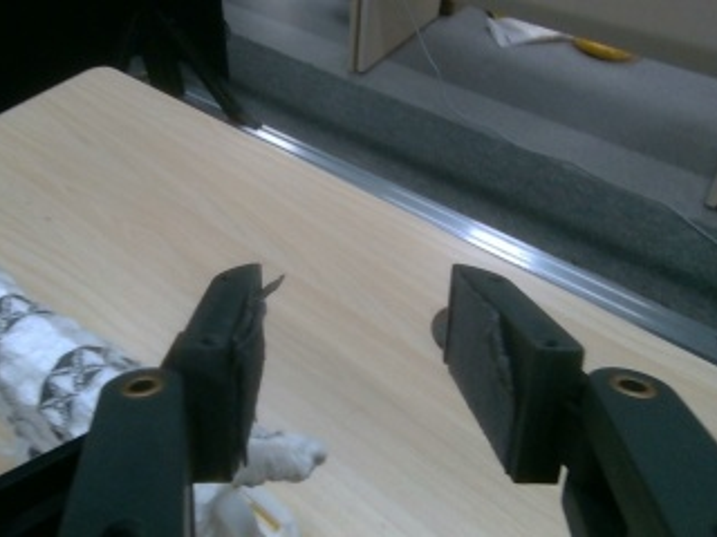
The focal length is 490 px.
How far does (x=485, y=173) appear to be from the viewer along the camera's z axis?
4.884 ft

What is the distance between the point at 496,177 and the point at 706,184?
2.009 ft

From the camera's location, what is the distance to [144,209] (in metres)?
0.437

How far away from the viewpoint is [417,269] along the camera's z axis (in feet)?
1.366

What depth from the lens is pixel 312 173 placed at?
483 mm

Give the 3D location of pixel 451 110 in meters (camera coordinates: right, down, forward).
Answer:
(0.308, -0.532, 1.675)

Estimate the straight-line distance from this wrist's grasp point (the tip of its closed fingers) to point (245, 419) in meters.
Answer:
0.045

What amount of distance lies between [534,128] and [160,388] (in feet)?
5.754

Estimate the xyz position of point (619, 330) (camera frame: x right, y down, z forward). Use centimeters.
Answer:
(19.9, 4.7, 39.3)

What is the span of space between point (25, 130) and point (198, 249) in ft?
0.902

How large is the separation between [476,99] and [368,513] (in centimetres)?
165.5

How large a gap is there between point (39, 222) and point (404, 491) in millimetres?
384

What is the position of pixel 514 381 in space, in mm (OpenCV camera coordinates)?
(22, 16, 73)

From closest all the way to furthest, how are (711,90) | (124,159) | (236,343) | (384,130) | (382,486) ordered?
(236,343) < (382,486) < (124,159) < (384,130) < (711,90)

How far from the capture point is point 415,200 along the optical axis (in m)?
1.395

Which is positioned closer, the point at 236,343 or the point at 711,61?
the point at 236,343

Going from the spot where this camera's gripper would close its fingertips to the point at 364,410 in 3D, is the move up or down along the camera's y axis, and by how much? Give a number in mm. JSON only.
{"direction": "down", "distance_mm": 91}

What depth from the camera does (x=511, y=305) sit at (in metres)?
0.080

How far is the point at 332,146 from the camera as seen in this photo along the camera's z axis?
5.036ft

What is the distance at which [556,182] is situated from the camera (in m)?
1.485

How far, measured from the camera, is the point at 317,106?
1663 mm

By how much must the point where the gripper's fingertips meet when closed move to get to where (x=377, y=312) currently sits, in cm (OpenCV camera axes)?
(1.6, 2.8, 27.4)

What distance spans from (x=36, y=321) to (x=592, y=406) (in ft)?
0.480

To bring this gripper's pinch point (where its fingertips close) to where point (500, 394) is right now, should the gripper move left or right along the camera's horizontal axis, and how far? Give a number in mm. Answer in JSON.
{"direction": "right", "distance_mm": 24}

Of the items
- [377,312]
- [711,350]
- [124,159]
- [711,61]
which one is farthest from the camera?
[711,61]

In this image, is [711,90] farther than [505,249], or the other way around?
[711,90]

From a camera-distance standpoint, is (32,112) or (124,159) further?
(32,112)
